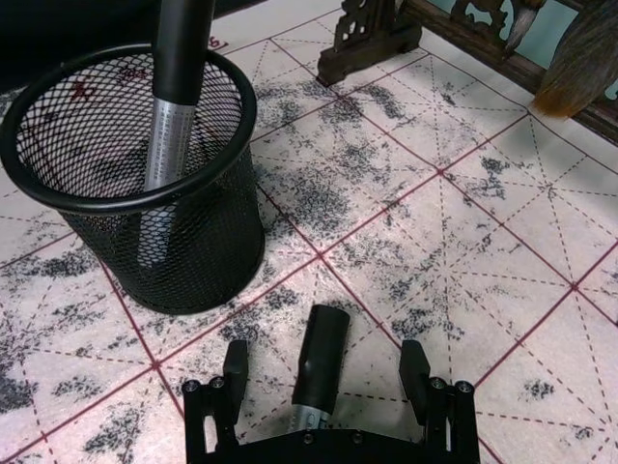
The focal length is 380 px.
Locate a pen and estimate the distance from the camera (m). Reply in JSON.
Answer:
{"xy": [176, 105], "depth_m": 0.150}

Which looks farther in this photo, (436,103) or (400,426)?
(436,103)

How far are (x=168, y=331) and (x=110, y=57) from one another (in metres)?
0.13

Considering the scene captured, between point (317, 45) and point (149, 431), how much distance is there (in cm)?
30.4

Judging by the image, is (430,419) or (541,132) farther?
(541,132)

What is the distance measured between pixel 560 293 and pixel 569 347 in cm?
3.0

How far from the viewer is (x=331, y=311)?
0.18m

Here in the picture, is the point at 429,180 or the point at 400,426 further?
the point at 429,180

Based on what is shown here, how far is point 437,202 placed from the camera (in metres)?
0.23

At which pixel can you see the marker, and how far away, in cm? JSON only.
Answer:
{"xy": [321, 377], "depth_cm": 16.2}

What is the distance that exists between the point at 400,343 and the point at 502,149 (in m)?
0.16

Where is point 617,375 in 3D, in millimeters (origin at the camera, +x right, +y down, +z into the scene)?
(149, 69, 181)

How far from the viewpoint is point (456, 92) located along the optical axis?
29.3cm

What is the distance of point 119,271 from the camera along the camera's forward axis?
160 millimetres

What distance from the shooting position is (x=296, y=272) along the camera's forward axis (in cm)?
20.8

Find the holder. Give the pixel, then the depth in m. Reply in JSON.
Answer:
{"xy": [198, 246], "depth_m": 0.151}

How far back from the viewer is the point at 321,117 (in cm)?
27.5

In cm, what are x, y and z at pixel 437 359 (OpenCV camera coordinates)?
(6.4, 6.2, 18.4)

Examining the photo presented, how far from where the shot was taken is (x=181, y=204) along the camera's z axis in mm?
125

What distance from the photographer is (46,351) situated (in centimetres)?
18.1
